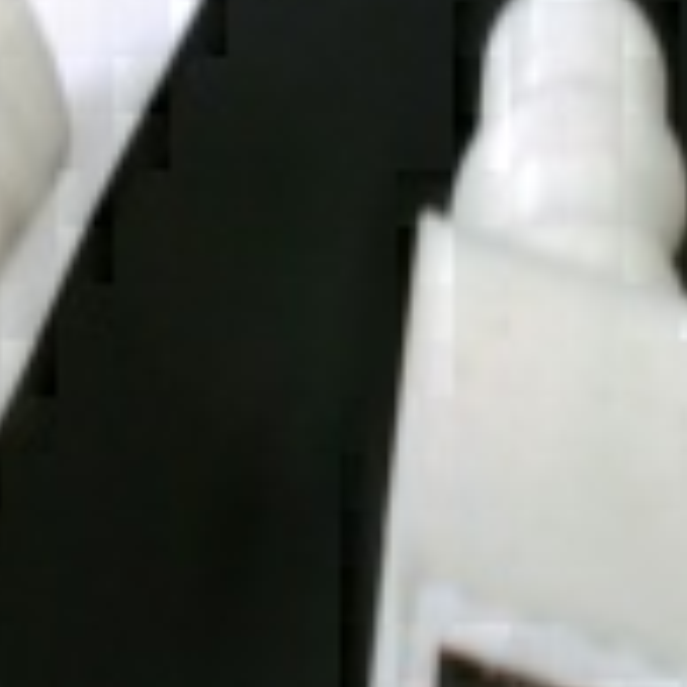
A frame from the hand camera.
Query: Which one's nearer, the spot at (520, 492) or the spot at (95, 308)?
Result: spot at (520, 492)
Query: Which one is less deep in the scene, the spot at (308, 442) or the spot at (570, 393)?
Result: spot at (570, 393)
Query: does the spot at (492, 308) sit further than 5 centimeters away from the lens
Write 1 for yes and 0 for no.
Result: 1
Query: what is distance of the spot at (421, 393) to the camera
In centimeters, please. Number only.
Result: 9.0
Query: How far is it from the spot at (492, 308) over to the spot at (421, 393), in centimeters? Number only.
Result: 0.8
